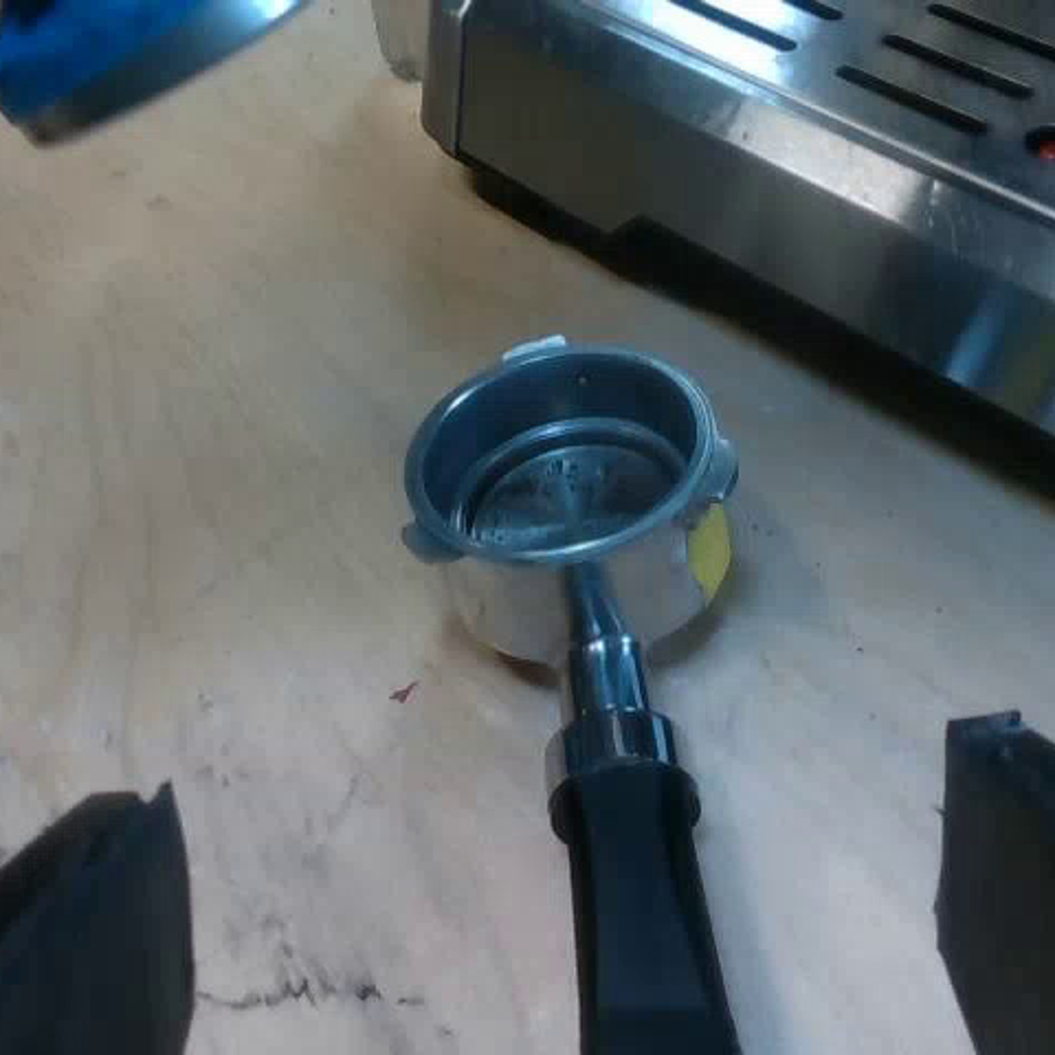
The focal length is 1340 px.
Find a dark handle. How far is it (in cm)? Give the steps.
Pixel: (647, 950)
Edge pixels: (576, 922), (707, 905)
Span in pixels = √((707 − 576)² + (922 − 905)²) = 132 px
Real span ≈ 2.0 cm
Distance from the camera = focal length × real span ÷ span in pixels = 1340 × 2.0 ÷ 132 = 20.3 cm
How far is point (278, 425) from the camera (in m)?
0.323
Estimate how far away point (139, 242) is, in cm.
37.5
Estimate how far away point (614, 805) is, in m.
0.220
